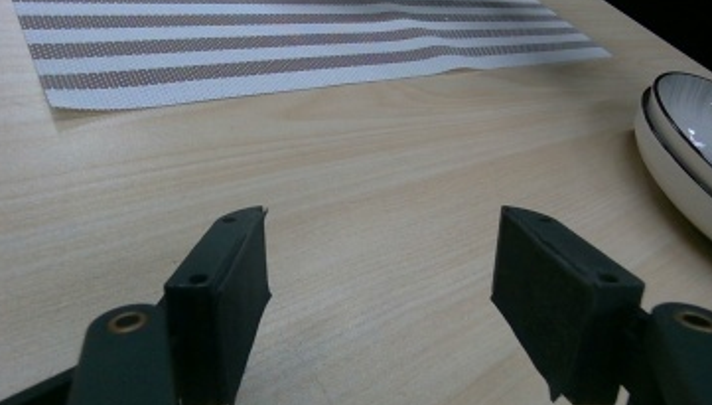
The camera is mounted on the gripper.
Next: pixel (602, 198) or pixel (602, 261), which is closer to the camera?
Pixel (602, 261) is nearer the lens.

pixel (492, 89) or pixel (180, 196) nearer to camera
I'd say pixel (180, 196).

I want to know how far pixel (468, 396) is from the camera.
Estimated at 13.8 cm.

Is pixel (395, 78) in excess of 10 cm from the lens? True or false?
true

